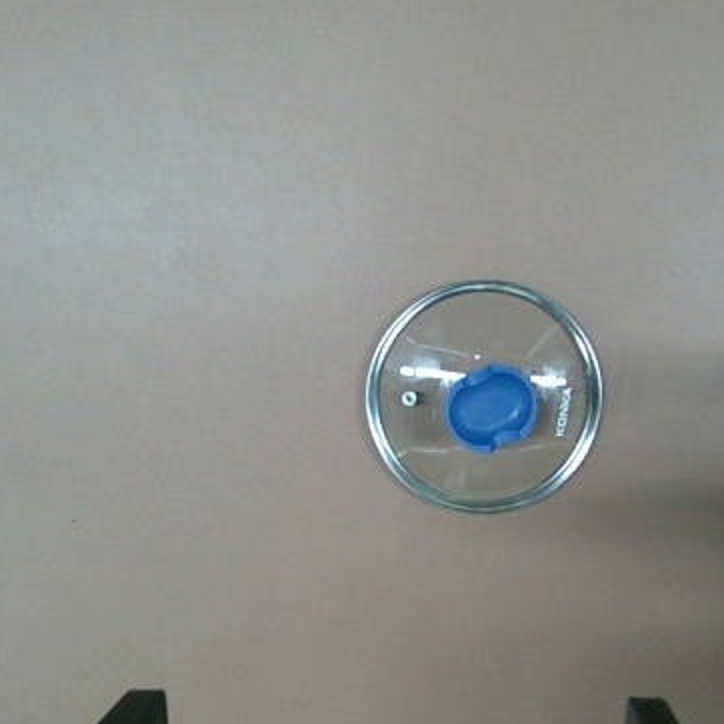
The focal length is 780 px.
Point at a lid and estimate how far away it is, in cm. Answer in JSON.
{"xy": [483, 391], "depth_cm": 52.9}
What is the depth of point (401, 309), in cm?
56.2
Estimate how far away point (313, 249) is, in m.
0.552
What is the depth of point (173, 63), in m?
0.526
